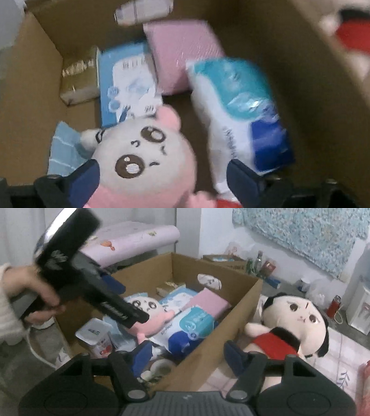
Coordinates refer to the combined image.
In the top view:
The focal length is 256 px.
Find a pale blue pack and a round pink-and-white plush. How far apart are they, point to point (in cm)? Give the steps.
Pale blue pack: at (126, 82), depth ≈ 29.0 cm
Round pink-and-white plush: at (147, 165), depth ≈ 17.1 cm
Offset across the image ≈ 7.3 cm
Depth offset = 29.0 − 17.1 = 11.9 cm
Straight-line distance = √(offset across the image² + depth offset²) = √(7.3² + 11.9²) = 14.0 cm
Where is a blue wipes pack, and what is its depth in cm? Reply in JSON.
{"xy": [240, 110], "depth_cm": 20.6}
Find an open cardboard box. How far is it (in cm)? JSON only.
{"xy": [299, 75], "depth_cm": 21.8}
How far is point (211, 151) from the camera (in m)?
0.204
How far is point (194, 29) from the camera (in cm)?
30.6
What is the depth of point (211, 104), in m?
0.212
